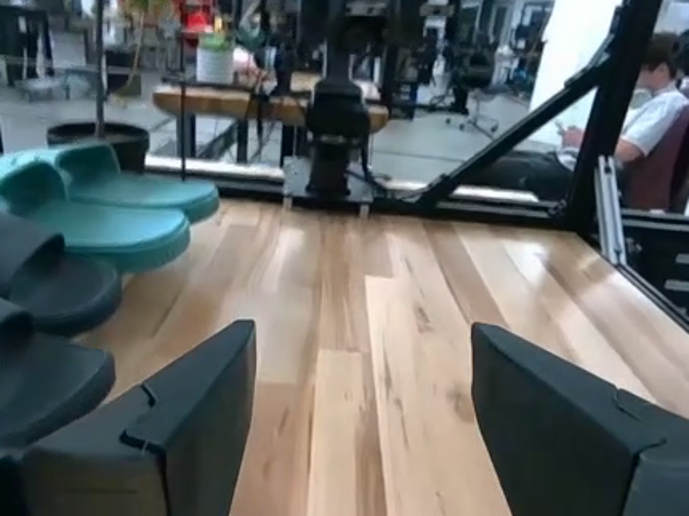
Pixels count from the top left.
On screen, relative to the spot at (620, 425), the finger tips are higher.
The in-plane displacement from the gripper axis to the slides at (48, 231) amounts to 21 cm to the left and 5 cm down.
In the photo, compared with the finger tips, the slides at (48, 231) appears higher.
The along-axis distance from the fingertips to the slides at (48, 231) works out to 26 cm.
